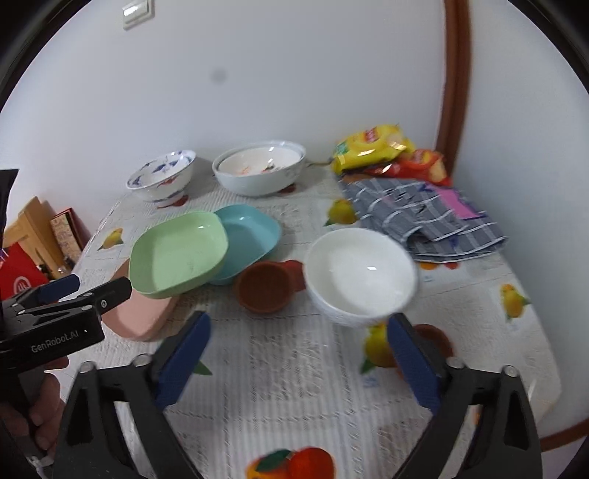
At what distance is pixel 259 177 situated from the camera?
1.221 ft

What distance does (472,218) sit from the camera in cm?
32.3

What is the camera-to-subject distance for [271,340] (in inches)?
9.38

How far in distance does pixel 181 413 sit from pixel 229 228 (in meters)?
0.285

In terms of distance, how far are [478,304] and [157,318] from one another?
0.428 m

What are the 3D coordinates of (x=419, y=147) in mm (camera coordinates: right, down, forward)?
(358, -308, 559)

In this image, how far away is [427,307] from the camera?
255 mm

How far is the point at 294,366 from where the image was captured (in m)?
0.216

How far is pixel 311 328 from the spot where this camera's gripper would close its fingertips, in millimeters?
129

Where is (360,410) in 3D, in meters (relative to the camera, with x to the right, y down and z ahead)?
(0.060, 0.156, 0.178)

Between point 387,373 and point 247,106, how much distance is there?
57.5cm

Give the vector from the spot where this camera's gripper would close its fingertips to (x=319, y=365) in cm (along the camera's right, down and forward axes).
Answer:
(2.0, 8.3, 8.7)

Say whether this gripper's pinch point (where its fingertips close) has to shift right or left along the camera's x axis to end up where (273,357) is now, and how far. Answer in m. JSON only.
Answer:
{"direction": "left", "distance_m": 0.028}

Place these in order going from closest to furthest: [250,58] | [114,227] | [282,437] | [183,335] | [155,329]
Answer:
1. [183,335]
2. [282,437]
3. [155,329]
4. [250,58]
5. [114,227]

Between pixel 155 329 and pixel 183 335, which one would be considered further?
pixel 155 329

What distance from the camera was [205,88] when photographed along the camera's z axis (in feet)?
1.312

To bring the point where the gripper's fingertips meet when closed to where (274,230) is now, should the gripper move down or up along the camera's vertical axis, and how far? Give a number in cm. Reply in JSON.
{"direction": "up", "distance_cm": 6.7}

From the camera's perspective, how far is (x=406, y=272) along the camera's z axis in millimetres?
231

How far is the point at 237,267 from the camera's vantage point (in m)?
0.305

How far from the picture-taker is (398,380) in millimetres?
195

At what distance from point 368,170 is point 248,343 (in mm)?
424

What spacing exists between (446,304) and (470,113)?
0.536 meters

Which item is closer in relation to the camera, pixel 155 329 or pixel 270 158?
pixel 155 329

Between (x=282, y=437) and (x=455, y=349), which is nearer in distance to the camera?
(x=282, y=437)

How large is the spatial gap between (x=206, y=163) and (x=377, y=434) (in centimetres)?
63.9

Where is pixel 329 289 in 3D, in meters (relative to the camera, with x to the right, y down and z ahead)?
(0.034, 0.044, 0.256)

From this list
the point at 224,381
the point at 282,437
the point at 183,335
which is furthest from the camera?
the point at 224,381
